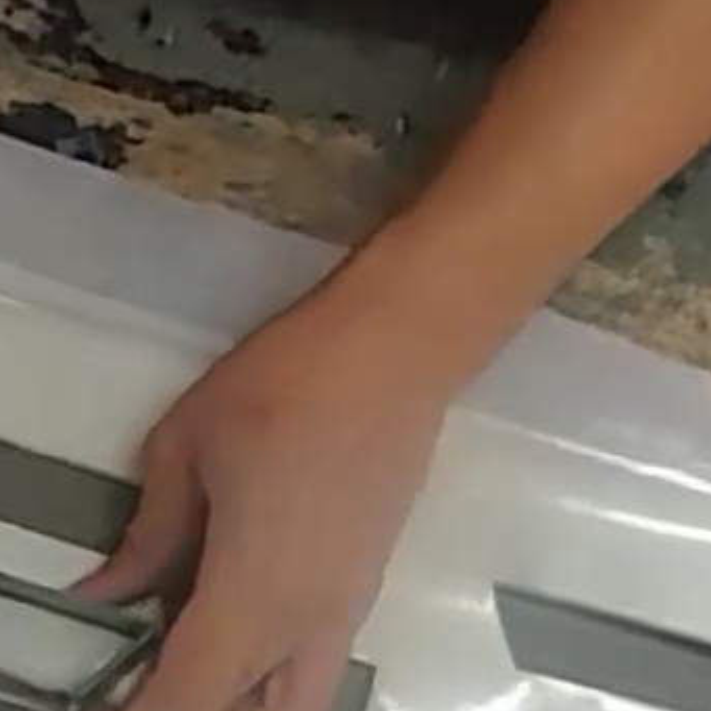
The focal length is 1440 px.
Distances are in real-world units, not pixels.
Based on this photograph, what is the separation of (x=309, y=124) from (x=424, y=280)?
0.122 m

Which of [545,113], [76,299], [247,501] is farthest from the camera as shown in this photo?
[76,299]

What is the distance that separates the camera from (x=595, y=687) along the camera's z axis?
0.439 meters

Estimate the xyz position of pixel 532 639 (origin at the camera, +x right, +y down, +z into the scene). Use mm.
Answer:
(54, 87, 442)

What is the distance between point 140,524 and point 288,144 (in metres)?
0.159

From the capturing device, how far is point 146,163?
508 mm

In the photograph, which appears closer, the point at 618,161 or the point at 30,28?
the point at 618,161

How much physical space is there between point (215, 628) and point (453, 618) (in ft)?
0.304

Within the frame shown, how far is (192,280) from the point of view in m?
0.493

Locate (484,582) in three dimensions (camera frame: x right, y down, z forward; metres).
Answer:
(0.040, 0.070, 0.446)

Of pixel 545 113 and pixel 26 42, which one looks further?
pixel 26 42

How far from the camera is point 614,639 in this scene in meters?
0.445

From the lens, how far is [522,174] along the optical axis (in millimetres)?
420

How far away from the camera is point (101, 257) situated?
490mm

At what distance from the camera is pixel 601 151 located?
1.380 feet

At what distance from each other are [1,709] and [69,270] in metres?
0.151

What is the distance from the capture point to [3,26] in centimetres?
52.3

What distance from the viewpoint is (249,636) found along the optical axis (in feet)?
1.259

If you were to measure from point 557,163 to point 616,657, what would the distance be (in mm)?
149

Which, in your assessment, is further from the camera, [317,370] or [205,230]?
[205,230]

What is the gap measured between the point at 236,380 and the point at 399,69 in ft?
0.581

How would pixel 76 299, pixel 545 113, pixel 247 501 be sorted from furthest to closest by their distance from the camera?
1. pixel 76 299
2. pixel 545 113
3. pixel 247 501

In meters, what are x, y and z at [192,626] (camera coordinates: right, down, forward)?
(-0.044, 0.073, 0.381)
